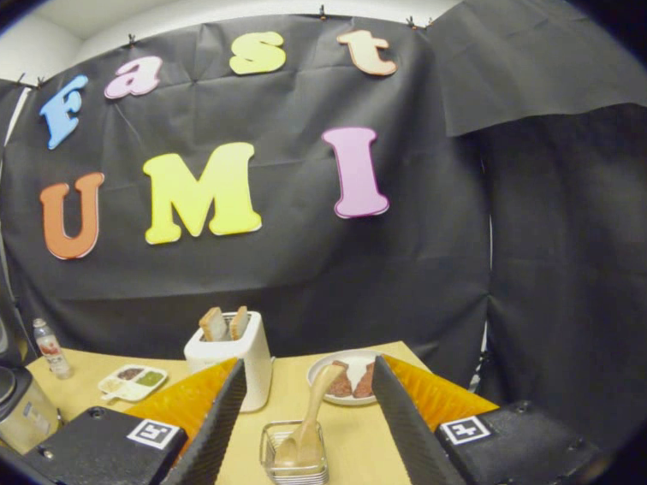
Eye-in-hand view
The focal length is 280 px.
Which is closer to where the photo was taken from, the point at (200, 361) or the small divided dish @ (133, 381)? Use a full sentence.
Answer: Of the point at (200, 361) and the small divided dish @ (133, 381), the camera is closer to the point at (200, 361).
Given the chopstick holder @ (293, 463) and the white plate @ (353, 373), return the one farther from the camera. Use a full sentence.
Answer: In this photo, of the chopstick holder @ (293, 463) and the white plate @ (353, 373), the more distant one is the white plate.
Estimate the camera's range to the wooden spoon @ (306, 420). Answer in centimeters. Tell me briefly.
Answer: The camera depth at the wooden spoon @ (306, 420) is 25.7 centimetres.
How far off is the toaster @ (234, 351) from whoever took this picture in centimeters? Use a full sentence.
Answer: The distance from the camera to the toaster @ (234, 351) is 38.5 centimetres.
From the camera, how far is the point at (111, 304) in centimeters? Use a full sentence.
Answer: In camera coordinates, the point at (111, 304) has a depth of 63.6 centimetres.
